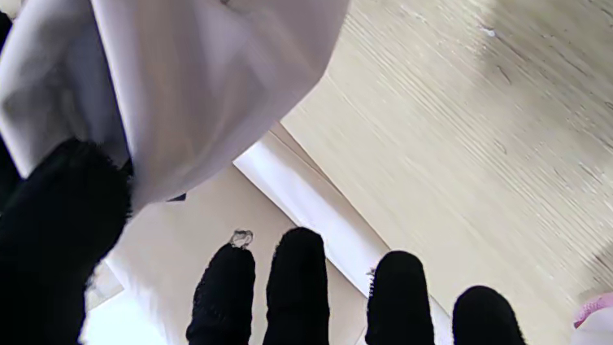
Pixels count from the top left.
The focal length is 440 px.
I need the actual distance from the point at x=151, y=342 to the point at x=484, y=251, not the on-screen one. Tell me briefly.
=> 35.8 centimetres or so.
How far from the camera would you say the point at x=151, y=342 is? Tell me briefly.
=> It's about 46.8 centimetres away.
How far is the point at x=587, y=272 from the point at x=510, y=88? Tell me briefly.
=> That's roughly 14.5 centimetres.
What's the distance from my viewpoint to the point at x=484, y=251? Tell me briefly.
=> About 41.8 centimetres from the camera.
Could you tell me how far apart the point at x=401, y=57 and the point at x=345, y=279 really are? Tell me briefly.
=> Roughly 27.6 centimetres in a straight line.
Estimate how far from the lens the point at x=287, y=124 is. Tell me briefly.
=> Somewhere near 66.5 centimetres.
